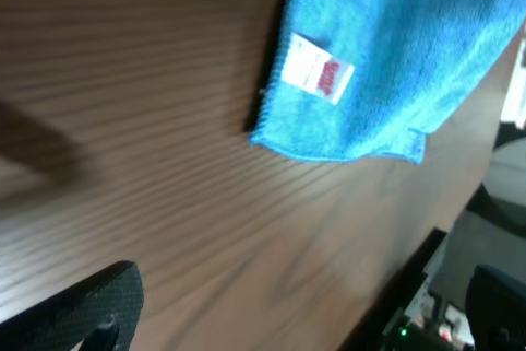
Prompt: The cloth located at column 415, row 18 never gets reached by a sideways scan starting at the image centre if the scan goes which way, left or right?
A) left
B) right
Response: A

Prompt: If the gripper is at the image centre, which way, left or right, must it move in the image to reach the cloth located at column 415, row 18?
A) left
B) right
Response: B

